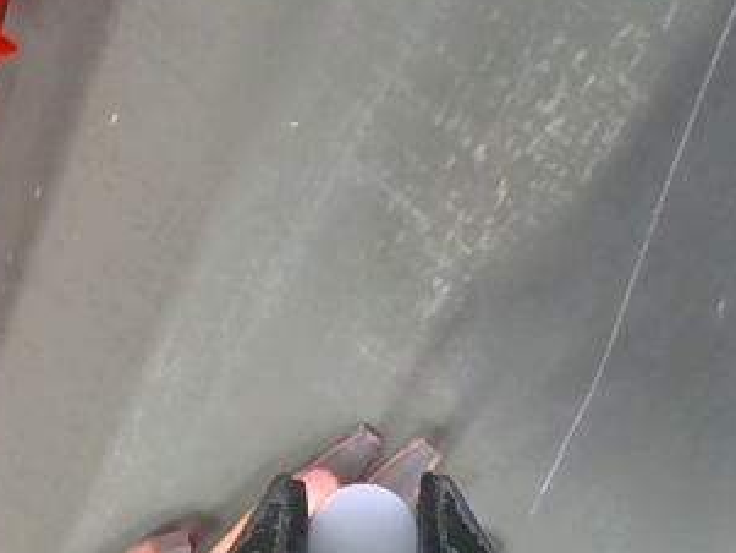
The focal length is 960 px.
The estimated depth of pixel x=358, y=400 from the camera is 19.2 cm.
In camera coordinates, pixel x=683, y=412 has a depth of 16.5 cm.
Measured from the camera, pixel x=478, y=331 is 17.6 cm away.
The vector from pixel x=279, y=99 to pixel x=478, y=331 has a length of 5.5 cm.
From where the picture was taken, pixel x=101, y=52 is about 18.9 cm away.
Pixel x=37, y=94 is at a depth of 19.8 cm.
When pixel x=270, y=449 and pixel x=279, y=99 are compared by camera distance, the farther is pixel x=270, y=449.
